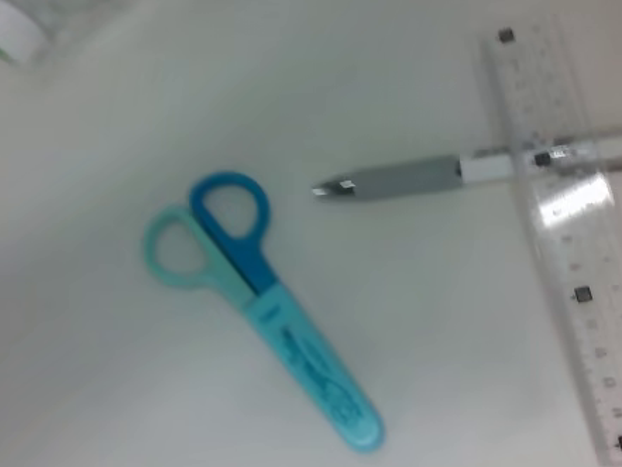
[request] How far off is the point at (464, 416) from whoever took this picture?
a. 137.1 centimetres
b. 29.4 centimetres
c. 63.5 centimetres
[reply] b.
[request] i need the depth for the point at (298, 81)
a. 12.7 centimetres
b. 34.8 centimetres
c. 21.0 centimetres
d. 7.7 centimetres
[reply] b.
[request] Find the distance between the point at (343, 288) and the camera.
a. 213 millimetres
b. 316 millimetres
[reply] b.
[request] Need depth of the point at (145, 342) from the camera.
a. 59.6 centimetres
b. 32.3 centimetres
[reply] b.
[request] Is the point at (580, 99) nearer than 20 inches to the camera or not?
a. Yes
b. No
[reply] a.
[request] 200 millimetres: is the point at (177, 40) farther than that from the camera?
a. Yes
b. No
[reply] a.
